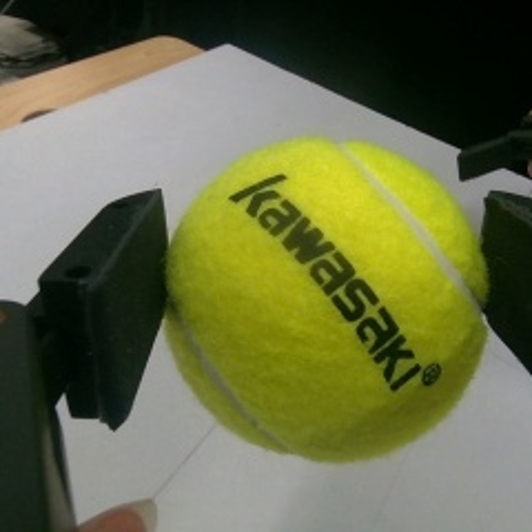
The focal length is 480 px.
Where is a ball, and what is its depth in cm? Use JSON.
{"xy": [326, 278], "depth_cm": 8.7}
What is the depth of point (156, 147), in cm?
41.6
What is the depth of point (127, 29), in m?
1.61
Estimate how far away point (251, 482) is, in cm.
23.0
